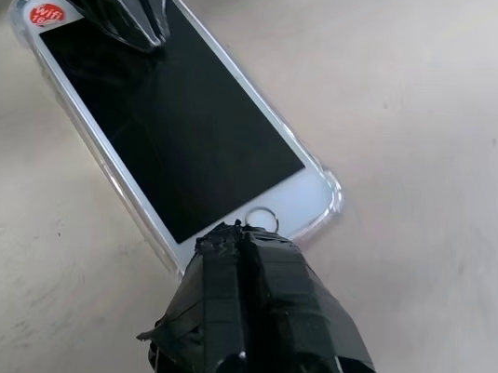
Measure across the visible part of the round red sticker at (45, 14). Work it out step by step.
True size ≈ 1.2 cm
Edges: (30, 18), (62, 10)
Size in the image = √((62 − 30)² + (18 − 10)²) = 33 px
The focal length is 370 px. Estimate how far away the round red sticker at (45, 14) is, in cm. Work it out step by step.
Distance = focal length × true size ÷ size in the image = 370 × 1.2 ÷ 33 = 13.5 cm
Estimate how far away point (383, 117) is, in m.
0.13
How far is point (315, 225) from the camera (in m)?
0.11
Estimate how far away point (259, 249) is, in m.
0.07
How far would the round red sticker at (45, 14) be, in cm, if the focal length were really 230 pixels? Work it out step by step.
Distance = focal length × true size ÷ size in the image = 230 × 1.2 ÷ 33 = 8.4 cm
